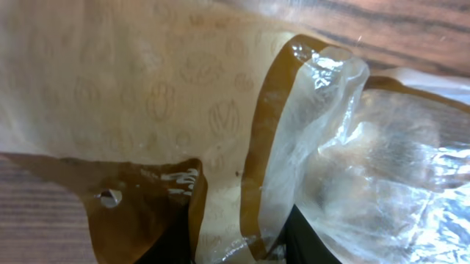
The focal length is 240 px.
Operator: Sideways distance, fingertips to the cream-and-brown snack bag located at column 167, row 94? Answer in a sentence.
Robot: For the fingers to line up with the cream-and-brown snack bag located at column 167, row 94, the hand should shift 0.022m to the left.
Operator: you need to point at the cream-and-brown snack bag located at column 167, row 94 - up or down in your camera picture? Answer in a sentence.
Robot: To point straight at the cream-and-brown snack bag located at column 167, row 94, the robot's hand shifts in its camera picture up.
Operator: Along the approach direction, how far is the cream-and-brown snack bag located at column 167, row 94 past the fingertips? Answer in a sentence.
Robot: To be level with the cream-and-brown snack bag located at column 167, row 94, the gripper must still advance 0.006m.
